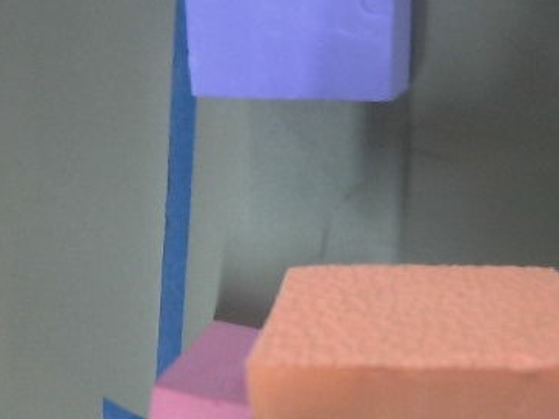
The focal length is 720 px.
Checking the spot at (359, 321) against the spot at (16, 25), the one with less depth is the spot at (359, 321).
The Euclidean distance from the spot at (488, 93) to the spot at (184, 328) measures 152 millimeters.
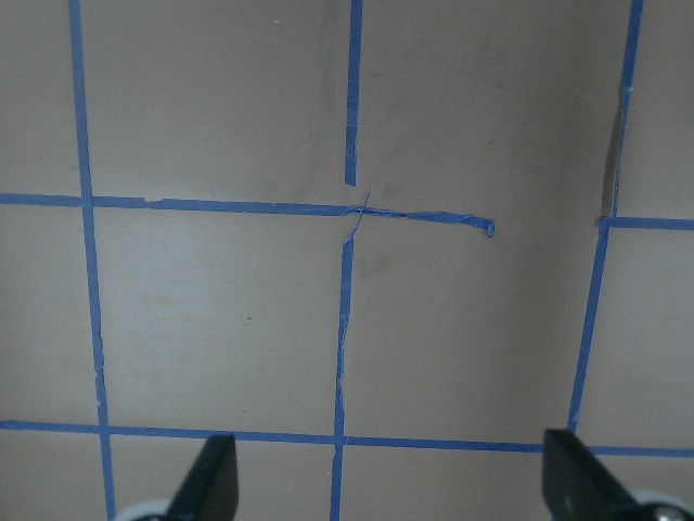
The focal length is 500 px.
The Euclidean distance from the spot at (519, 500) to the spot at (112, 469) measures 437 millimeters.
